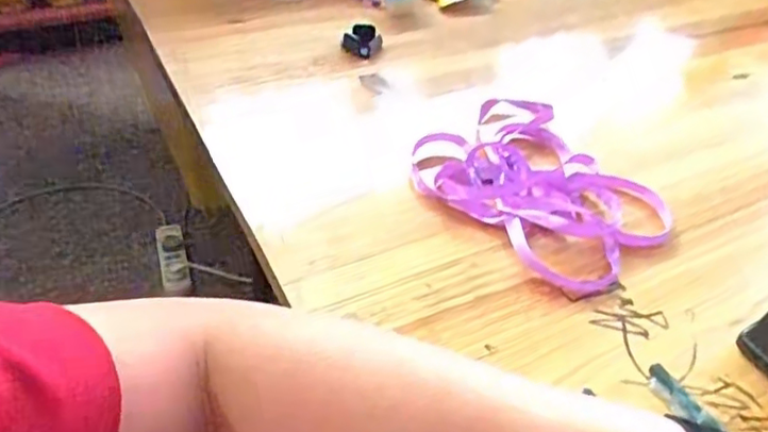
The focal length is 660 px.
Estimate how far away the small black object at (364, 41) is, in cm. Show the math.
Endpoints: (341, 41), (382, 41)
Real size ≈ 3.9 cm
Apparent size = 382 − 341 = 41 px
Distance from the camera = focal length × real size / apparent size = 660 × 3.9 / 41 = 62.8 cm
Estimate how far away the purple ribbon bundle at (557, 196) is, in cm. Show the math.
Endpoints: (416, 141), (616, 281)
Real size ≈ 17.8 cm
Apparent size = √((616 − 416)² + (281 − 141)²) = 244 px
Distance from the camera = focal length × real size / apparent size = 660 × 17.8 / 244 = 48.1 cm
